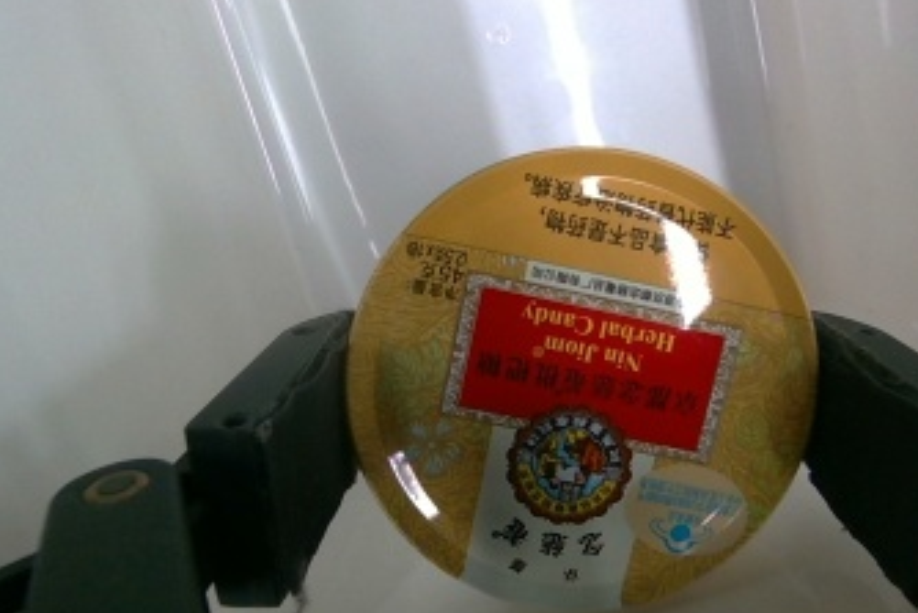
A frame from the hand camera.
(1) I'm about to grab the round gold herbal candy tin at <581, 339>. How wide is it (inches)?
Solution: About 2.3 in across.
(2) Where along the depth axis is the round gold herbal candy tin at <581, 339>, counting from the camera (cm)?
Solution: 7.3 cm from the camera.
